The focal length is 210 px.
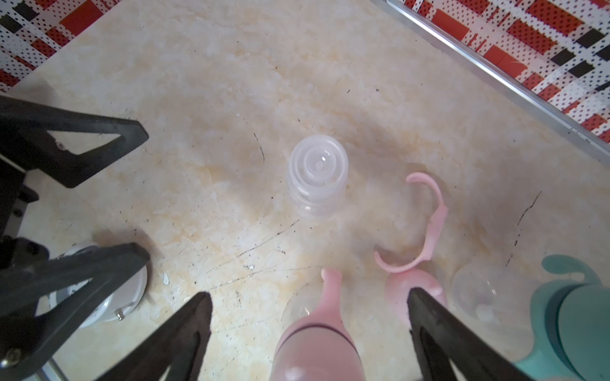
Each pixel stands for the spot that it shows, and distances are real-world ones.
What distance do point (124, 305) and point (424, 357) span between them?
0.334 meters

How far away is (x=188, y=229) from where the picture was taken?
31.0 centimetres

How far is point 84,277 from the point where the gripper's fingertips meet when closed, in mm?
104

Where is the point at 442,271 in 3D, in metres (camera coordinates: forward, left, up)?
(0.297, -0.187, -0.110)

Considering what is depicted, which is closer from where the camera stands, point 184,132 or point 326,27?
point 184,132

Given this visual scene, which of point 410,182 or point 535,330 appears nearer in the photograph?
point 535,330

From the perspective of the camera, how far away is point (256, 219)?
0.313 m

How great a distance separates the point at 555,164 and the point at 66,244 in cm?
75.0

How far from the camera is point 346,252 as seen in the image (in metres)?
0.303

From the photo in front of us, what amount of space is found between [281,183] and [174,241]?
17.2 centimetres

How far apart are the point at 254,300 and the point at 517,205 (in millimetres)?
413

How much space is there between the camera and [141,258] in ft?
0.371

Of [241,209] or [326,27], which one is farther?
[326,27]

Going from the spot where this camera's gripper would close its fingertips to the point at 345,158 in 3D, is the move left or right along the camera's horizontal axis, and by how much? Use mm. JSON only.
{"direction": "right", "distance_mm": 34}

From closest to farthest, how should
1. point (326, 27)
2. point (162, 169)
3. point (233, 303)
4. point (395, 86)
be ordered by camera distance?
point (233, 303)
point (162, 169)
point (395, 86)
point (326, 27)

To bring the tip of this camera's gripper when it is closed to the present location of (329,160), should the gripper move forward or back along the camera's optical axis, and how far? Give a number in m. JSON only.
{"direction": "forward", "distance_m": 0.096}

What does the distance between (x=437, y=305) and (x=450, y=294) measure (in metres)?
0.272

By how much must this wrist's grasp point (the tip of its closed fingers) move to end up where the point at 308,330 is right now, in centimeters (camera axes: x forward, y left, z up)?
(6.6, 0.0, -5.1)

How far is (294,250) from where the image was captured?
11.95 inches

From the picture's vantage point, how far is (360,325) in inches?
11.11

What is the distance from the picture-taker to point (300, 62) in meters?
0.374

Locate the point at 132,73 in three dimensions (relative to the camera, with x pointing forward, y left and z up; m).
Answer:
(0.368, 0.302, 0.183)

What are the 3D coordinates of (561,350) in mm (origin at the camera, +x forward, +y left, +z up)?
(164, -195, -118)

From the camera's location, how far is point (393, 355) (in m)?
0.275

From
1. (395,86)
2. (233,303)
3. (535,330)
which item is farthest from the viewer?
(395,86)

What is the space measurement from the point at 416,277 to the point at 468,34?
16.61 inches

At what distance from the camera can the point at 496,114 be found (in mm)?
356
